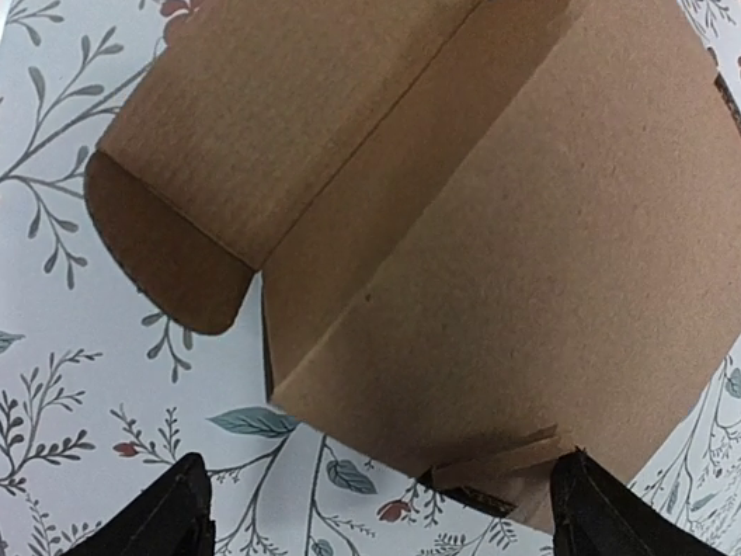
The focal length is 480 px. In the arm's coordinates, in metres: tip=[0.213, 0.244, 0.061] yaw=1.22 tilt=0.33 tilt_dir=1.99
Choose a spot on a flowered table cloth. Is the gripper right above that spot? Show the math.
Flowered table cloth: at (97, 391)
Spot straight below the gripper: (337, 369)
Offset right in the image: about -0.078 m
Offset up in the image: about -0.001 m
Image right, in the arm's axes = (cos(yaw), sin(yaw)) = (cos(1.22), sin(1.22)) = (0.344, 0.939)
Image up, in the arm's axes = (-sin(yaw), cos(yaw)) = (-0.939, 0.344)
Move = offset right * image right + offset up * image up = -0.078 * (0.344, 0.939) + (-0.001) * (-0.939, 0.344) = (-0.026, -0.074) m
Goal = tip + move = (0.213, 0.244) + (-0.026, -0.074) = (0.187, 0.170) m
Distance to move = sqrt((-0.026)^2 + (-0.074)^2) = 0.078 m
Lined up (within 0.02 m)? 0.078 >= 0.02, so no
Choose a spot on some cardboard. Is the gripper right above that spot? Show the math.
Cardboard: at (503, 208)
Spot straight below the gripper: (337, 369)
Offset right in the image: about 0.020 m
Offset up in the image: about 0.058 m
Image right, in the arm's axes = (cos(yaw), sin(yaw)) = (cos(1.22), sin(1.22)) = (0.344, 0.939)
Image up, in the arm's axes = (-sin(yaw), cos(yaw)) = (-0.939, 0.344)
Move = offset right * image right + offset up * image up = 0.020 * (0.344, 0.939) + 0.058 * (-0.939, 0.344) = (-0.048, 0.039) m
Goal = tip + move = (0.213, 0.244) + (-0.048, 0.039) = (0.165, 0.283) m
Distance to move = sqrt((-0.048)^2 + 0.039^2) = 0.062 m
Lined up (within 0.02 m)? 0.062 >= 0.02, so no
